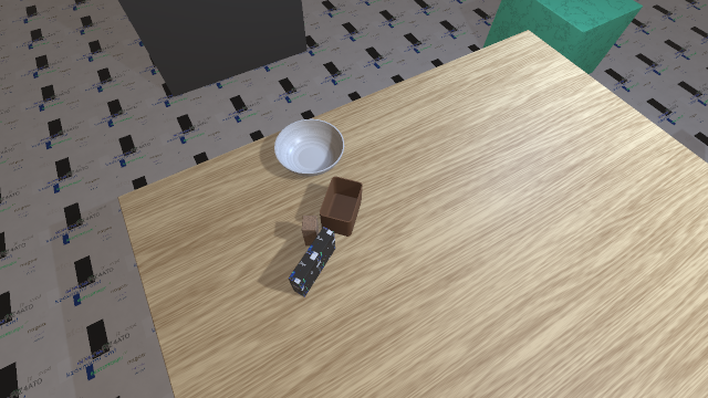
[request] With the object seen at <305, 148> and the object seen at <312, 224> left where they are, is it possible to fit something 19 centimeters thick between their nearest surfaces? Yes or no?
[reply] no
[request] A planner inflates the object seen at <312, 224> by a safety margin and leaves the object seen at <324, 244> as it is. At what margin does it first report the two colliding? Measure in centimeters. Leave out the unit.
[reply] 1
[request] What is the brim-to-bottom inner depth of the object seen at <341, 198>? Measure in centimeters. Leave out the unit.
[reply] 7
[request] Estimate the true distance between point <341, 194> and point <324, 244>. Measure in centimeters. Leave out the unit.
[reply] 19
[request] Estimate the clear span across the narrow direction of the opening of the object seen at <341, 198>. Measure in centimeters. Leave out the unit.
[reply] 7
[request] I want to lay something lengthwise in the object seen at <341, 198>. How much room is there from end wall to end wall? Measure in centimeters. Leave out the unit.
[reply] 10
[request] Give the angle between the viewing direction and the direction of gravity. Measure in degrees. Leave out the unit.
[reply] 30
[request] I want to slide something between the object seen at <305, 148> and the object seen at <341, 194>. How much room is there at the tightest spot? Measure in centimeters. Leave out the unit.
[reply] 4
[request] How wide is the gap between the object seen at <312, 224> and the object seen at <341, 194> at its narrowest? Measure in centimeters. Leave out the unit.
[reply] 1
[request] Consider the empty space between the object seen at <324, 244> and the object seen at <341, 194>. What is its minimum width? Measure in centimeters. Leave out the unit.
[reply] 3
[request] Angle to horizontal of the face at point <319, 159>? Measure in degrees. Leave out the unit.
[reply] 1
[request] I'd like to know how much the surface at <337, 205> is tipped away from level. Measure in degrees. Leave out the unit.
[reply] 1
